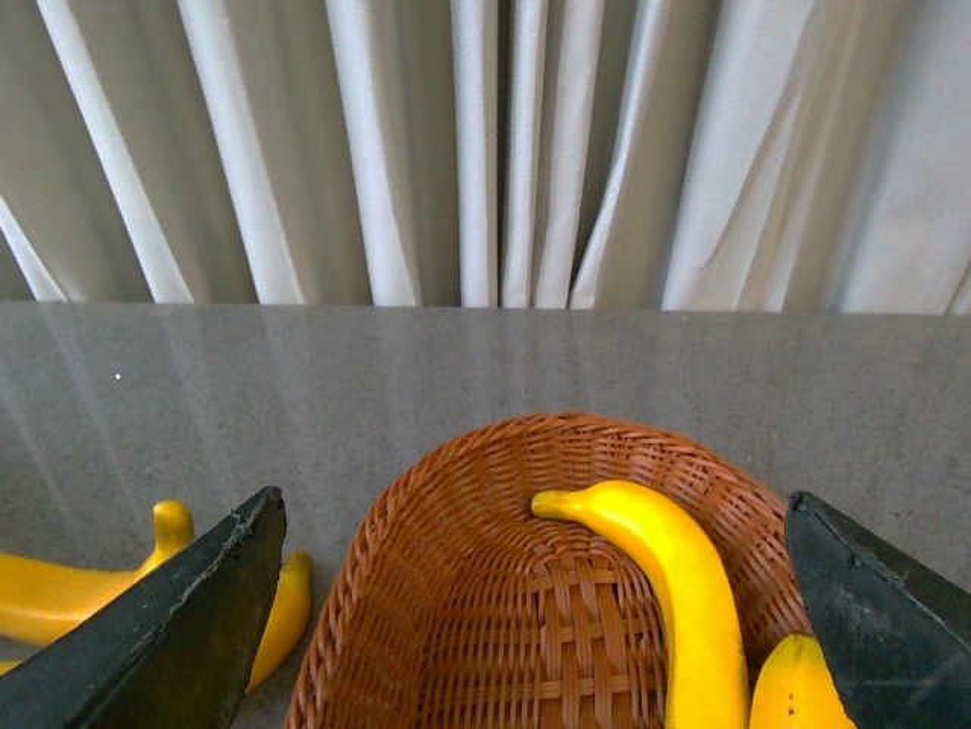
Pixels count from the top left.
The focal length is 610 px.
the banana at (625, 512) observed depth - 34.5 centimetres.
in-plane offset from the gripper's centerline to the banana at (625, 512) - Right: 7.2 centimetres, then down: 17.3 centimetres.
